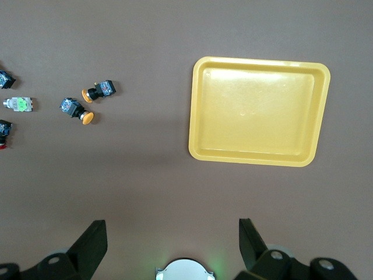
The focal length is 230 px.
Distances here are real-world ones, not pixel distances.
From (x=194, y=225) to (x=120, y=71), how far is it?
48.8 cm

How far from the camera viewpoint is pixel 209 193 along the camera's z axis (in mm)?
656

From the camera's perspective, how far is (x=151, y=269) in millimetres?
727

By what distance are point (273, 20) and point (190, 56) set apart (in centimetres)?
21.5

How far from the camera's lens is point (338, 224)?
0.659m

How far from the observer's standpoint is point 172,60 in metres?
0.574

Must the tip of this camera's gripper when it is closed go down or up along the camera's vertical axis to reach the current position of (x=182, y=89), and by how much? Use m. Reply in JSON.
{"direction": "up", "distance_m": 0.193}

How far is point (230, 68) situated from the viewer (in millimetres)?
571

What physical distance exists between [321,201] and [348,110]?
26.5cm

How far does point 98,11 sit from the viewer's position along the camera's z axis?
555 mm

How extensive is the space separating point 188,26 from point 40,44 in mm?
389

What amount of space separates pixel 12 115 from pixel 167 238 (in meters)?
0.575

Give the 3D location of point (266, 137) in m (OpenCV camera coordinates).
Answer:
(0.213, -0.008, 0.611)

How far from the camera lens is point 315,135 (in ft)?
1.903

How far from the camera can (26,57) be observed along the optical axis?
58.9cm

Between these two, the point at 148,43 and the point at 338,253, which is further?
the point at 338,253

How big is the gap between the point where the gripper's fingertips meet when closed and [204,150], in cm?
46.3

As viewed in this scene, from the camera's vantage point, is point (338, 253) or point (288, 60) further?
point (338, 253)

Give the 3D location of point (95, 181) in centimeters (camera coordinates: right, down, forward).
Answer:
(-27.3, 12.0, 66.3)

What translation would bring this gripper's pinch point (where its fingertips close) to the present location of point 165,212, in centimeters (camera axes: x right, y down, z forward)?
(-5.7, 15.5, 51.2)

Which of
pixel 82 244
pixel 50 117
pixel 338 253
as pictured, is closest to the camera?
pixel 82 244

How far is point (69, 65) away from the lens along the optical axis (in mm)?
589

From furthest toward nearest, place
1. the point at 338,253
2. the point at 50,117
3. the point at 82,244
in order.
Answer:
the point at 338,253 → the point at 50,117 → the point at 82,244

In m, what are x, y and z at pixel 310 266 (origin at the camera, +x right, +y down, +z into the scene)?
(0.055, 0.056, 0.100)

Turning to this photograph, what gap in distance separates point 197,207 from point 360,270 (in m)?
0.544

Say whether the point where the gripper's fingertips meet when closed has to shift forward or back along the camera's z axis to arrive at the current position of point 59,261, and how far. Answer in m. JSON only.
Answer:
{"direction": "back", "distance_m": 0.061}

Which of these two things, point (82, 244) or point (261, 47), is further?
point (261, 47)
